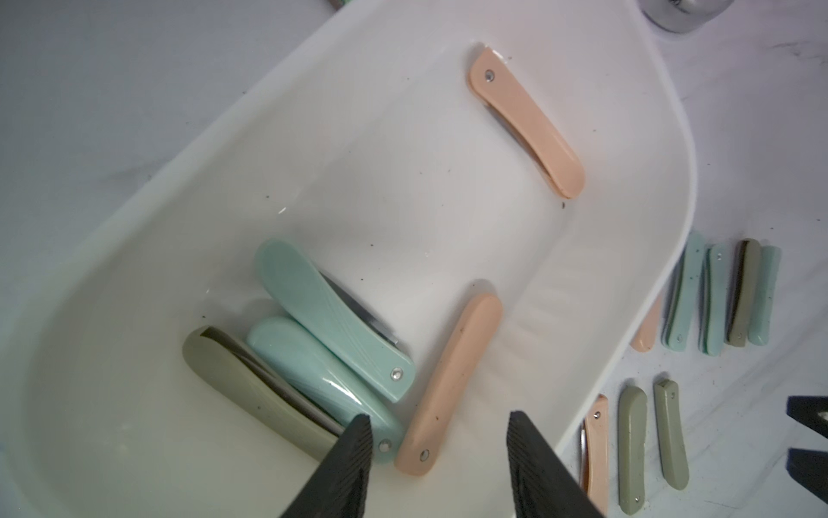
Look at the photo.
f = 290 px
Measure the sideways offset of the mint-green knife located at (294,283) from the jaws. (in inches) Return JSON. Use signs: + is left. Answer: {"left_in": 2.4}
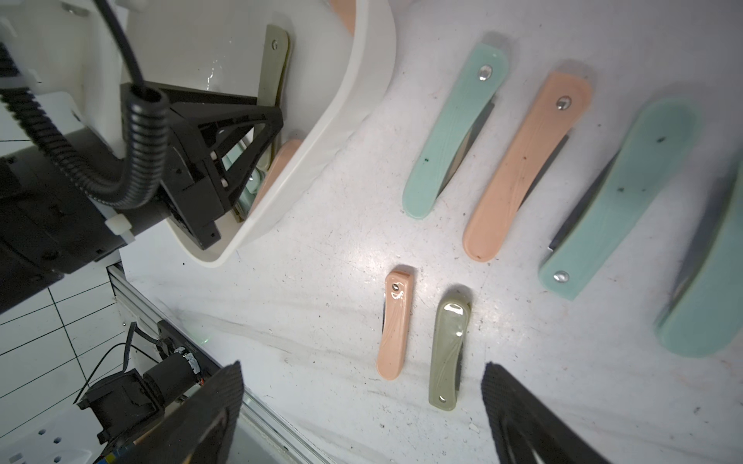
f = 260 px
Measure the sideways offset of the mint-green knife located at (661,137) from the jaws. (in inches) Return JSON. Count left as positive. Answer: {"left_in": -5.1}
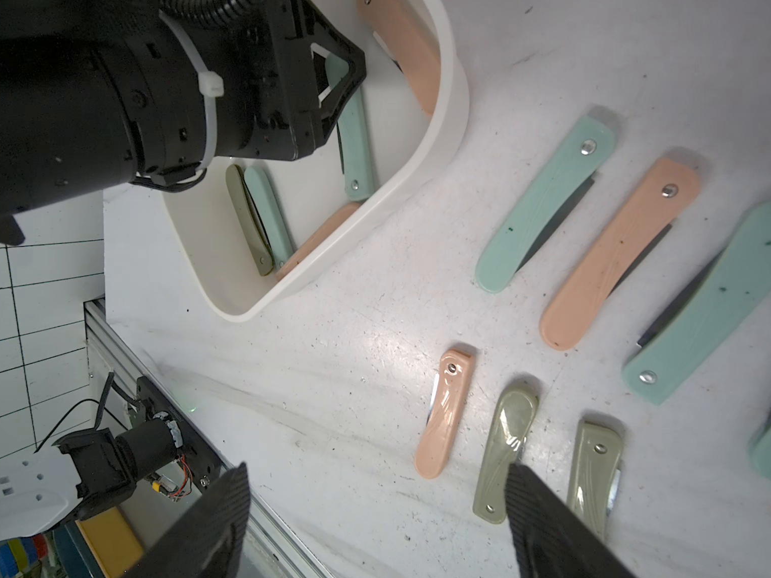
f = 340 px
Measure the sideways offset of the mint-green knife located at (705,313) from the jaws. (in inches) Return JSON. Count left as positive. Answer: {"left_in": -5.9}
